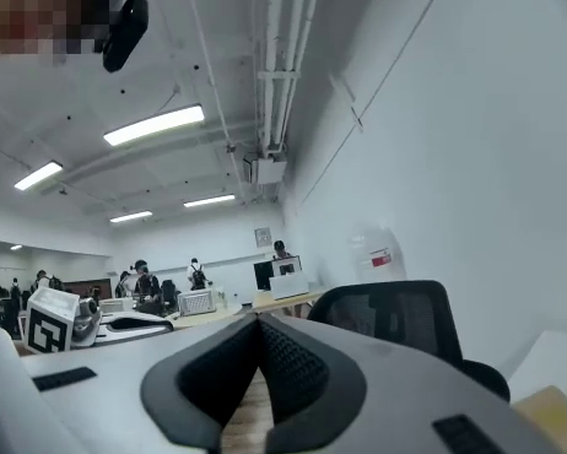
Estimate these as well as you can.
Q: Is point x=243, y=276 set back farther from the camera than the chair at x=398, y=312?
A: Yes.
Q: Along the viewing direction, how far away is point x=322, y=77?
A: Around 1.69 m.
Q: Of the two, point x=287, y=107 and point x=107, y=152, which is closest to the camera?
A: Point x=287, y=107.
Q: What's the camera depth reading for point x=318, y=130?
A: Around 2.16 m.
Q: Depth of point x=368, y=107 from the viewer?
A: Around 1.22 m.
